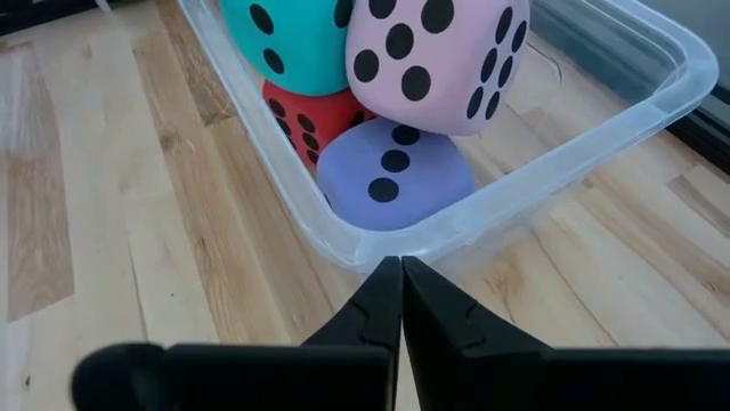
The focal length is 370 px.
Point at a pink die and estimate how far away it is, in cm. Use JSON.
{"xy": [435, 49], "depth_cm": 18.0}
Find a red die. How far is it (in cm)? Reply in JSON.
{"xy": [315, 119], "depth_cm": 25.5}
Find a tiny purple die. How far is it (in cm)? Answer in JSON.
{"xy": [394, 172], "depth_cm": 21.3}
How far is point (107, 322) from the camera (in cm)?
26.2
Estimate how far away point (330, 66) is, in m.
0.220
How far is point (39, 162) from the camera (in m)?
0.346
